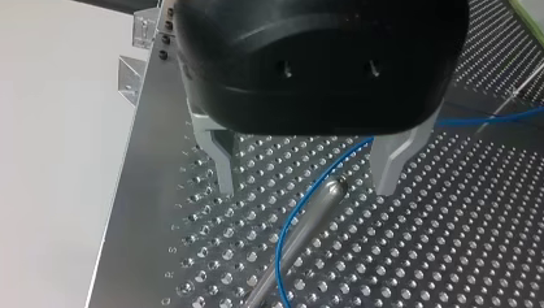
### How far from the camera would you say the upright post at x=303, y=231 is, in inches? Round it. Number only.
8

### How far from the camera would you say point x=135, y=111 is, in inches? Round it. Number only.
15

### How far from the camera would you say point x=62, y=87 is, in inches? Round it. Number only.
17

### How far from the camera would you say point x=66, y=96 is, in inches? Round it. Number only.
17

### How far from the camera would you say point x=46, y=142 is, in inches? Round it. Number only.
14

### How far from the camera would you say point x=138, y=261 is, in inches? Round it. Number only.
11

